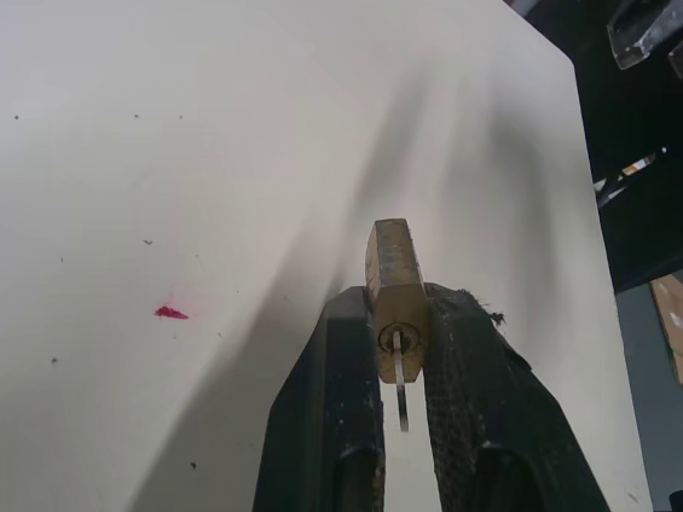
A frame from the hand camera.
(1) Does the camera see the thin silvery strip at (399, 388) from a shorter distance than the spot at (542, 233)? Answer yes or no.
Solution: yes
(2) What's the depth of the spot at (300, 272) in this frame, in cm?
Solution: 13.9
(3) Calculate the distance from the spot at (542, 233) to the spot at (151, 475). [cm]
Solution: 20.5
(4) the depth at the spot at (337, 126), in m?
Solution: 0.191
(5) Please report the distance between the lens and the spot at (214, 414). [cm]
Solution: 10.4
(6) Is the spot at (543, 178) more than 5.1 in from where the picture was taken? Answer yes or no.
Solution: yes
